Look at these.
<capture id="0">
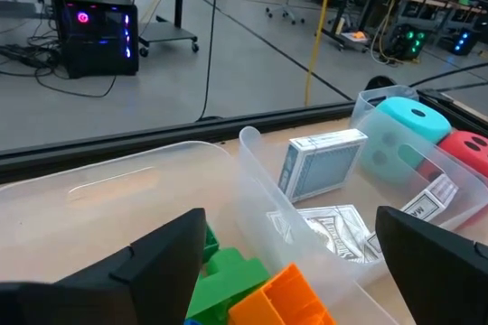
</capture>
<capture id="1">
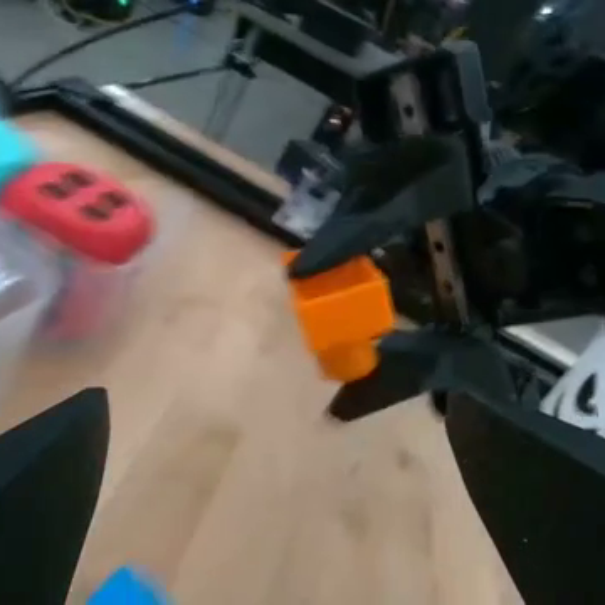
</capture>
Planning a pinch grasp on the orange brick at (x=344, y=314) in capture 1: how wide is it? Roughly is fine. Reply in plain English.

Width-wise, the orange brick at (x=344, y=314) in capture 1 comes in at 3 cm.

